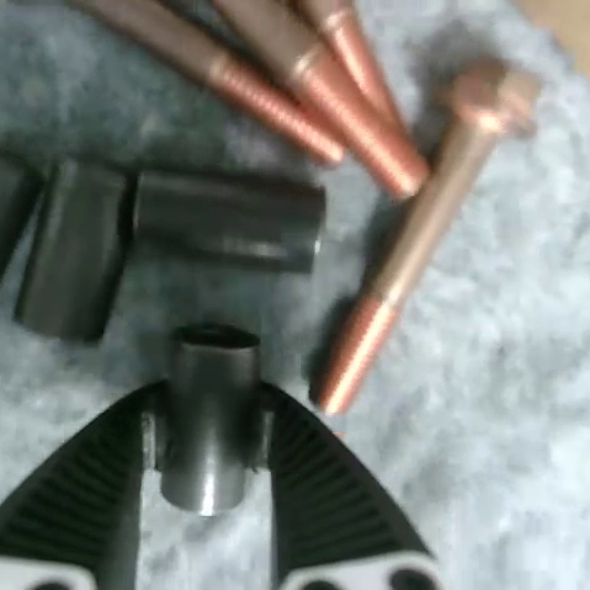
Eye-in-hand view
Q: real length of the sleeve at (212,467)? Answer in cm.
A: roughly 3.7 centimetres
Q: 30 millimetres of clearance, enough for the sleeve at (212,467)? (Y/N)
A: Y
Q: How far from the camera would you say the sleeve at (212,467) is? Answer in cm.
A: roughly 10.4 centimetres
